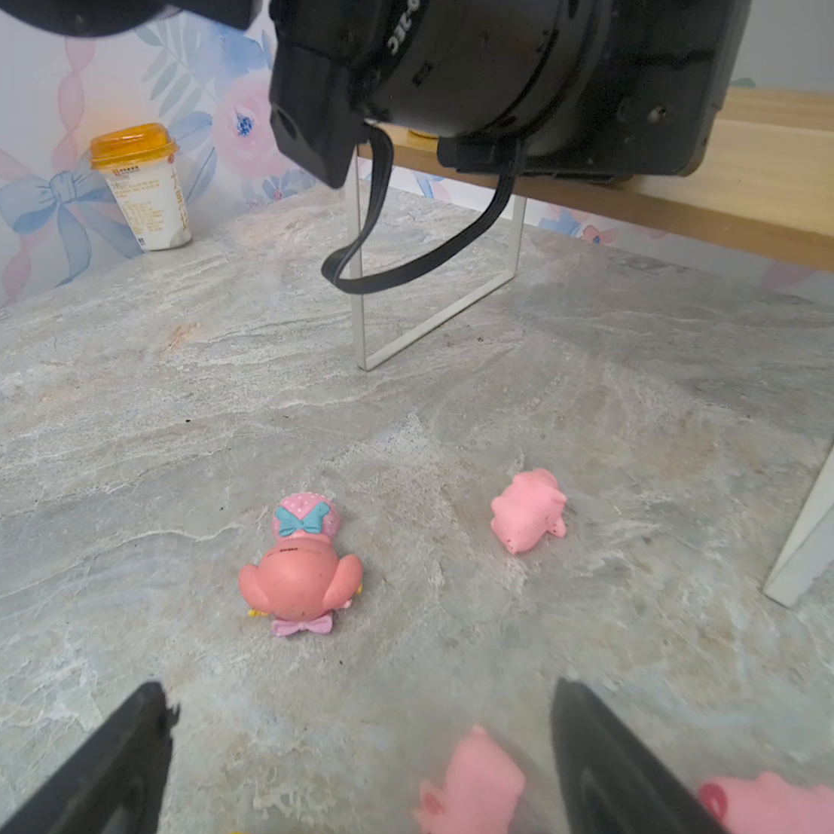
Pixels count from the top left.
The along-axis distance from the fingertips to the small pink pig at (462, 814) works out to 35 mm.
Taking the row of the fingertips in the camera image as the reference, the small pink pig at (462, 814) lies below it.
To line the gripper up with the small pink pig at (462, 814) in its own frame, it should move 31 mm to the right and 99 mm down.
